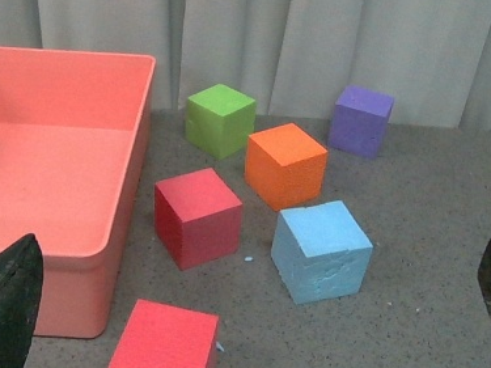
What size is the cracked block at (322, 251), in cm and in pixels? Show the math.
Physical size ≈ 8.0 cm
Edge pixels: (314, 206), (330, 297)
Size in pixels = √((330 − 314)² + (297 − 206)²) = 92 px
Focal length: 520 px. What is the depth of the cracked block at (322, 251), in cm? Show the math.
Distance from the camera = focal length × physical size ÷ size in pixels = 520 × 8.0 ÷ 92 = 45.2 cm
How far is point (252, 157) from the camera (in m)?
0.571
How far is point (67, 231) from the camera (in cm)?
51.1
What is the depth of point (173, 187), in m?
0.479
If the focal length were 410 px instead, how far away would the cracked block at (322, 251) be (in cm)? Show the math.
Distance from the camera = focal length × physical size ÷ size in pixels = 410 × 8.0 ÷ 92 = 35.7 cm
